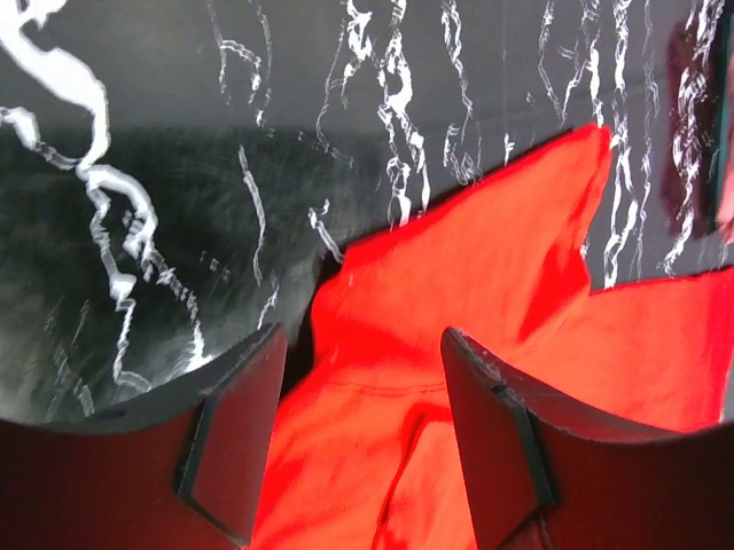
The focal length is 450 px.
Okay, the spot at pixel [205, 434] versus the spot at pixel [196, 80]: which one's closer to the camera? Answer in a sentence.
That would be the spot at pixel [205, 434].
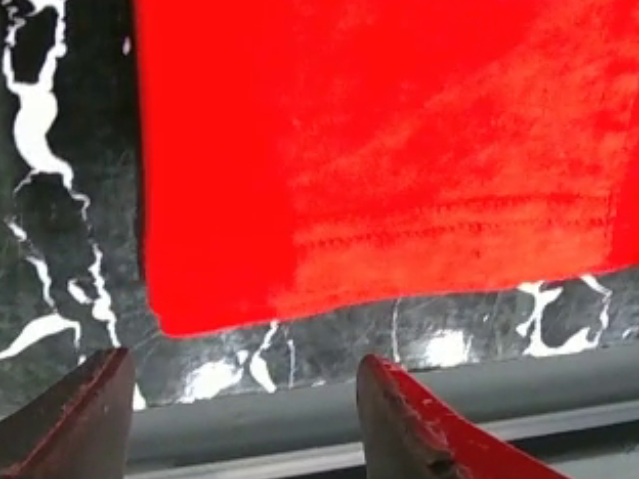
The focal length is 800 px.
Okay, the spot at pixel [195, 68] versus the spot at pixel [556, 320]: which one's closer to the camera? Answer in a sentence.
That would be the spot at pixel [195, 68].
